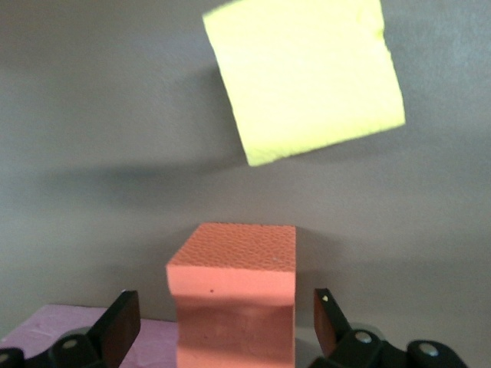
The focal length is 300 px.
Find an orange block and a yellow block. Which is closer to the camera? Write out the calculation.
Orange block: pixel (231, 276), depth ≈ 13.0 cm
Yellow block: pixel (309, 76), depth ≈ 10.5 cm
Depths: 10.5 < 13.0
Closer: yellow block
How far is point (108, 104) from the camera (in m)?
0.19
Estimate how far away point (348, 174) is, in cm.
17.1
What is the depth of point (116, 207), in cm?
20.1
